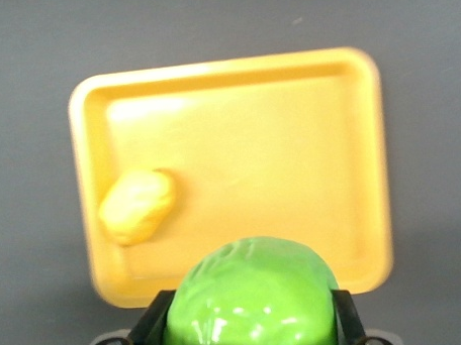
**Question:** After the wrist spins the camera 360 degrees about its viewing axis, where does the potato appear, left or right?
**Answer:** left

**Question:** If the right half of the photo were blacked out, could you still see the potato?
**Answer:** yes

